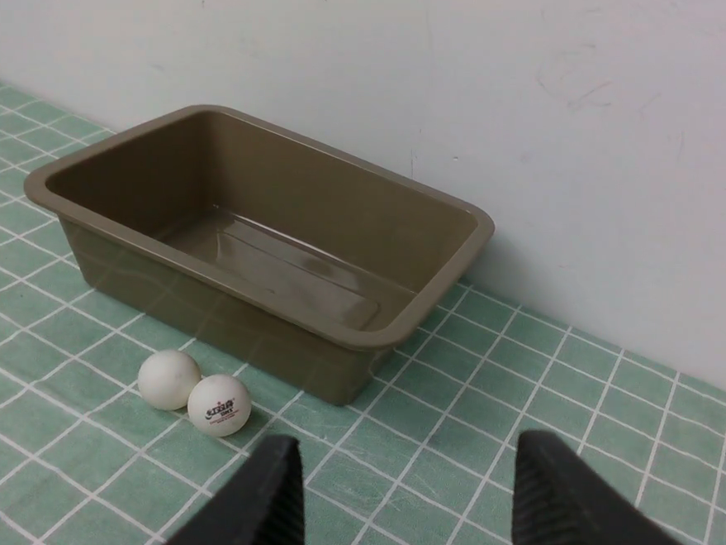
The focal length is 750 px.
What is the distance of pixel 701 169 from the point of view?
0.561 metres

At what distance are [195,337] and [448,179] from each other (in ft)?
0.859

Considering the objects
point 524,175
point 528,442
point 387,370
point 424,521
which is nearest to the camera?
point 528,442

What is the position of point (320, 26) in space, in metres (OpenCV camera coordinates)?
(-0.037, -0.214, 0.664)

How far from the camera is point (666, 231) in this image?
59.5 centimetres

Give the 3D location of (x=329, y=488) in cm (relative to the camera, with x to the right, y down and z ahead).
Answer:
(-2.2, 13.8, 47.8)

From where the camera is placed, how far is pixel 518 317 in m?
0.669

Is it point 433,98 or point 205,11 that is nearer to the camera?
point 433,98

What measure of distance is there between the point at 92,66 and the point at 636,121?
0.562m

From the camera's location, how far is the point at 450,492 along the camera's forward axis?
1.609 feet

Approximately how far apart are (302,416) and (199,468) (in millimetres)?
83

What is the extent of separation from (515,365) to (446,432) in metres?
0.108

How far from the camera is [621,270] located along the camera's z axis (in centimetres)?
62.9

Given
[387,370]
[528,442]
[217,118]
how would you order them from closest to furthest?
[528,442] < [387,370] < [217,118]

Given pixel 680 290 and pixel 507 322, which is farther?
pixel 507 322

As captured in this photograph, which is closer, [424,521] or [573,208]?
[424,521]

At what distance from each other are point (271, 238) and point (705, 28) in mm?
396

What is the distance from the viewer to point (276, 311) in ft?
1.559

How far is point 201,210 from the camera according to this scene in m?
0.723

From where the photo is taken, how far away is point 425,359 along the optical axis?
600 mm

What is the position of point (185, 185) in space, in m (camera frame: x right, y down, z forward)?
(-0.164, -0.080, 0.702)

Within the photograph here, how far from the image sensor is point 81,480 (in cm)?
45.4

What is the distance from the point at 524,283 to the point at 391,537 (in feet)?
0.989
